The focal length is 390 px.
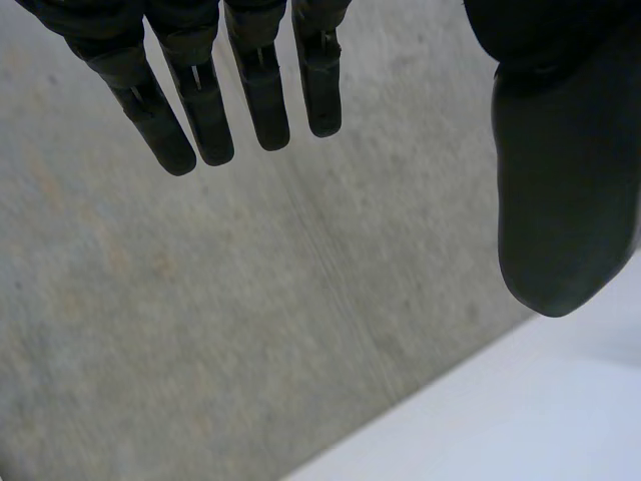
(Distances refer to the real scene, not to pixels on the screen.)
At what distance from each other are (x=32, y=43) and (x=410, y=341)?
791mm

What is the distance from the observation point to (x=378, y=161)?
2.389 ft

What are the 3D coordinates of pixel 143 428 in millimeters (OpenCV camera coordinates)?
(-275, 286, 604)

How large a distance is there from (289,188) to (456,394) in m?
0.442

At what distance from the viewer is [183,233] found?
0.640 m

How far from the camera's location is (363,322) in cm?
69.9

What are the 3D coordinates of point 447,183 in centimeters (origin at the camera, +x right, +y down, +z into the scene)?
(24.3, -11.6, 75.8)

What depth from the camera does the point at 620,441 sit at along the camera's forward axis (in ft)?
1.349

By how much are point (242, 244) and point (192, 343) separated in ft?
0.587

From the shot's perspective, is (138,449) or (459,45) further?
(459,45)

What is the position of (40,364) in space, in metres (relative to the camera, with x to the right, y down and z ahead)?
(-0.417, 0.179, 0.578)

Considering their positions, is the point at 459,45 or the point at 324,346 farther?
the point at 459,45

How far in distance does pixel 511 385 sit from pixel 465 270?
230 mm

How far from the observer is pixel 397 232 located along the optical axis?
0.727 m

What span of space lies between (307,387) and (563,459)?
377mm

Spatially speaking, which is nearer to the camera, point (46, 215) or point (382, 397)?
point (46, 215)

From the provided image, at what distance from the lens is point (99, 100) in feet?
2.046

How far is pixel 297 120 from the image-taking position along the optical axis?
2.292 feet

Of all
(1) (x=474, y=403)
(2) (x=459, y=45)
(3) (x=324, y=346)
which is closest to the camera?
(1) (x=474, y=403)

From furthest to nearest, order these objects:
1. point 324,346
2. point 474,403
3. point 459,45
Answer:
point 459,45
point 324,346
point 474,403

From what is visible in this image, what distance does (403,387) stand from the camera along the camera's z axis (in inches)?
27.81

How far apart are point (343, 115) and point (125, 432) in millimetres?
636

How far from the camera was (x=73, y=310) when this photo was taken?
594mm
